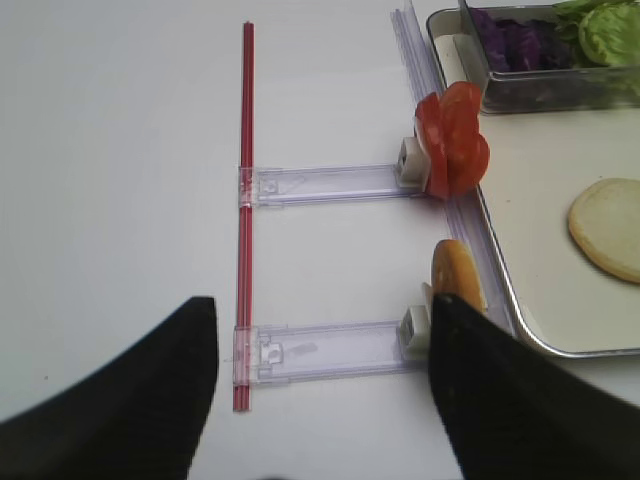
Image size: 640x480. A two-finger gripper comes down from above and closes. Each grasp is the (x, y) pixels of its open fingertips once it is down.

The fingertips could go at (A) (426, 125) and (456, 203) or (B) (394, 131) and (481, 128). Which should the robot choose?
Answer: B

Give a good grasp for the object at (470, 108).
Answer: [[381, 149], [492, 145]]

